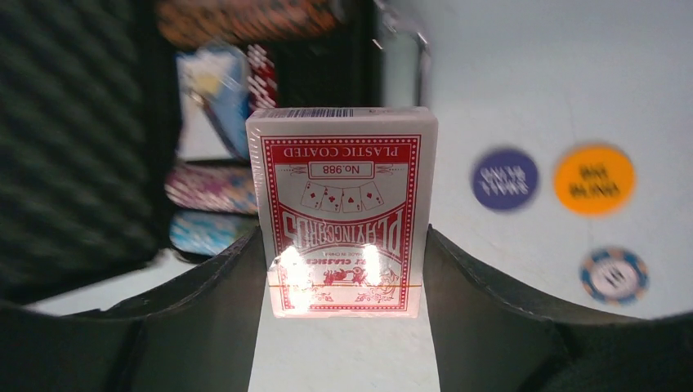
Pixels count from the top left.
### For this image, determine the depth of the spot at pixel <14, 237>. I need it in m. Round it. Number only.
0.26

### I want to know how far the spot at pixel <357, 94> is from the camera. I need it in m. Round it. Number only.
0.26

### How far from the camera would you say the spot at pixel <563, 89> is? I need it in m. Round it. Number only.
0.24

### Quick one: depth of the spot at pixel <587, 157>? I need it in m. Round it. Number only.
0.24

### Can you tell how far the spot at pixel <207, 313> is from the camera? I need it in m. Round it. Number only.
0.08

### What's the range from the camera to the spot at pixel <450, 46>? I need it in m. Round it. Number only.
0.26

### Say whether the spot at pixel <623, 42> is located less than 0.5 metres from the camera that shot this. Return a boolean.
true

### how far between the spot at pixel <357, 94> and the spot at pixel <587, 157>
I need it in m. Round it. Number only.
0.17

